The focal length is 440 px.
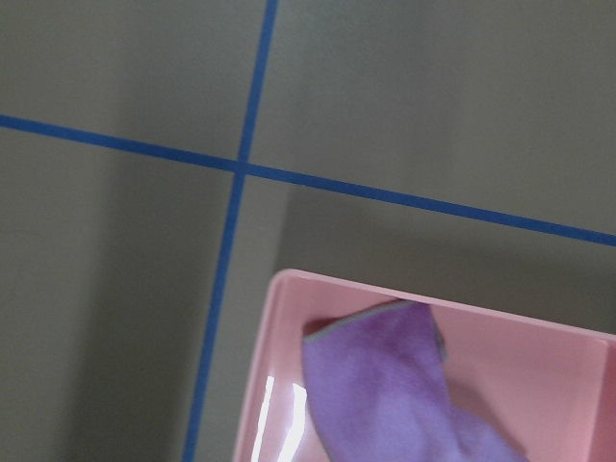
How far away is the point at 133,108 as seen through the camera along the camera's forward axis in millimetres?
389

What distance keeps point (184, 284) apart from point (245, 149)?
0.130 meters

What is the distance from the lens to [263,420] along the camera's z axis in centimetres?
38.9

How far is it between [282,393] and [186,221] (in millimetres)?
172

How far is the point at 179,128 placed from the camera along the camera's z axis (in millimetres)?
391

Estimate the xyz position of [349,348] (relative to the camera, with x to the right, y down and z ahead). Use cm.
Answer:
(3.5, 10.3, 38.3)

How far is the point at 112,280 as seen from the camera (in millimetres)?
387

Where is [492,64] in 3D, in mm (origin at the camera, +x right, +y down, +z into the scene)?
(168, -151, 408)

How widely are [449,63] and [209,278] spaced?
0.292 metres

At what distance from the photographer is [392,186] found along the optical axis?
1.317 feet

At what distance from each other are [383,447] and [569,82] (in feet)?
1.199

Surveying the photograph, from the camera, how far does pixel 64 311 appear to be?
0.385 meters

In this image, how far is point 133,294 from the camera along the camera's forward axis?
0.388m

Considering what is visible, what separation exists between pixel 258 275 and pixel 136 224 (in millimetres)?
115

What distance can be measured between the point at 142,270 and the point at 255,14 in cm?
24.7

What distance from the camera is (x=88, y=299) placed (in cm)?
38.6

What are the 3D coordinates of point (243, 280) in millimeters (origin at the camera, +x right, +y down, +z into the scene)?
(-58, 45, 393)

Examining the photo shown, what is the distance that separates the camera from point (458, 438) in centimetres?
34.7
